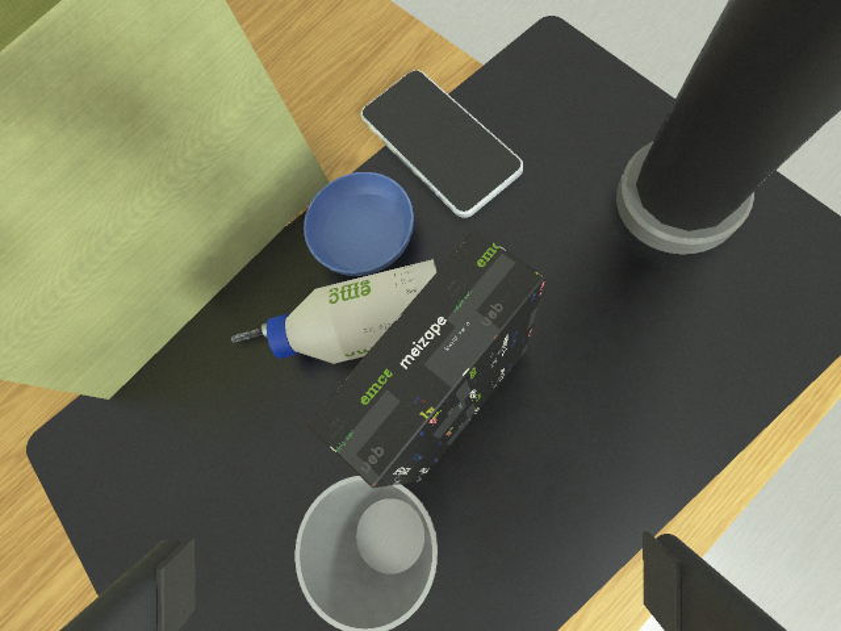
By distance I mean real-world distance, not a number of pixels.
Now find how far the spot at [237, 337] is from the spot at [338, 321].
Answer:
4.1 inches
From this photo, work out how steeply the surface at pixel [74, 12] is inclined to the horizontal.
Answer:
90 deg
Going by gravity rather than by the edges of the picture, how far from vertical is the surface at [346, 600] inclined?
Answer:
10 deg
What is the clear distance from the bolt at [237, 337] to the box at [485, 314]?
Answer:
4.6 inches
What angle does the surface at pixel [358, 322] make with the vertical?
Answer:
64 deg
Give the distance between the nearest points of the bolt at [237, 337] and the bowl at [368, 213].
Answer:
2.4 inches
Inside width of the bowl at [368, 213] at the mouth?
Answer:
3.3 inches
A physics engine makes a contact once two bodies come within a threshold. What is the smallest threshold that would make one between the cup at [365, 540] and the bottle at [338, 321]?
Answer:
3.4 inches
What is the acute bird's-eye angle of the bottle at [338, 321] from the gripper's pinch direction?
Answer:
11 deg
